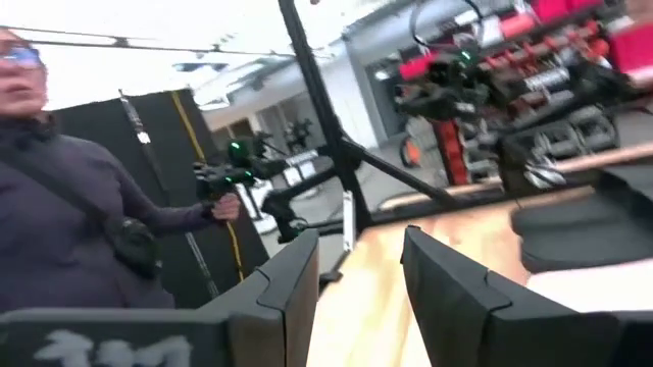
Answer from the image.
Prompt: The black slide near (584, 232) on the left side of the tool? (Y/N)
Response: N

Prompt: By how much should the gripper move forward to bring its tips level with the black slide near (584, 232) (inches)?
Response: 9.2

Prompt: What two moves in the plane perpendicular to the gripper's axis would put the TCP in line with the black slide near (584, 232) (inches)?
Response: right: 11.0, down: 4.9

